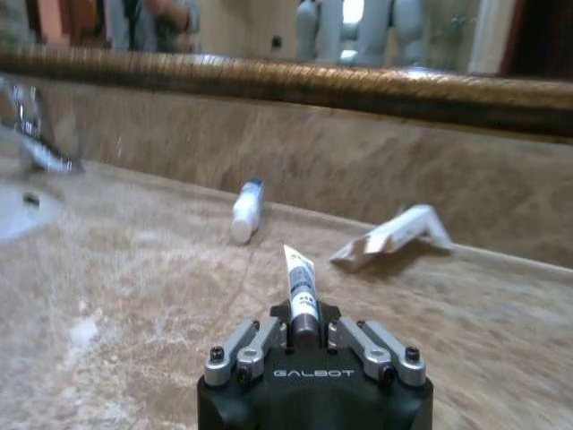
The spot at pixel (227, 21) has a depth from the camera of 221.4cm.
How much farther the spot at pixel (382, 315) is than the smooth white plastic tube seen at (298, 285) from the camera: 5.0cm.
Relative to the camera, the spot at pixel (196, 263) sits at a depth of 32.9cm.
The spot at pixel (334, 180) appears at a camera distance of 47.3cm.
